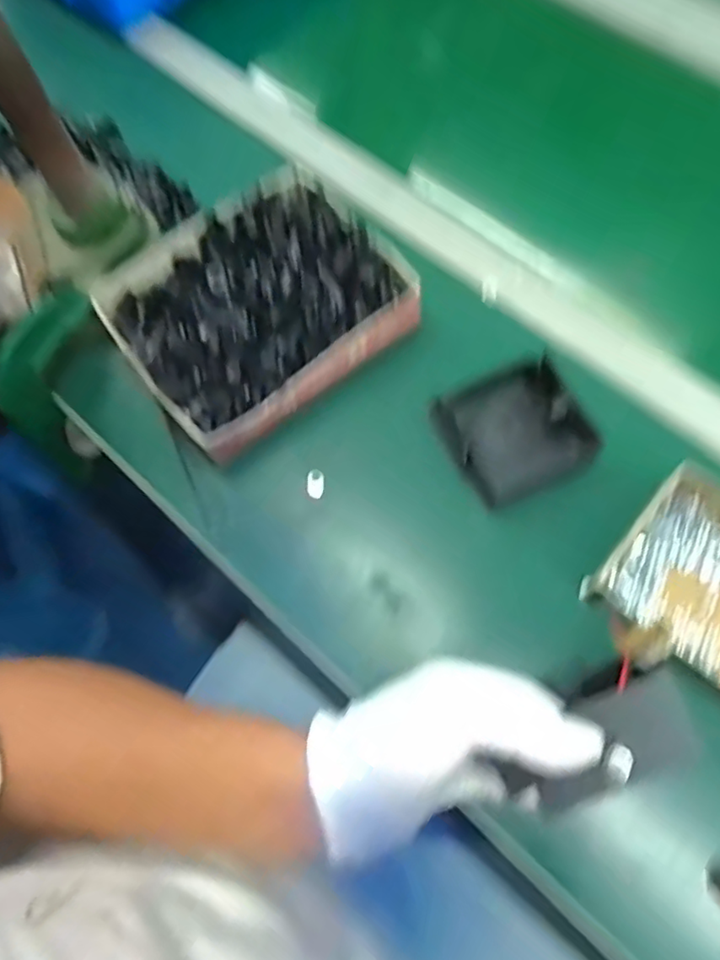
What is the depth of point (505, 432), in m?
0.418
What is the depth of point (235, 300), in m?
0.449
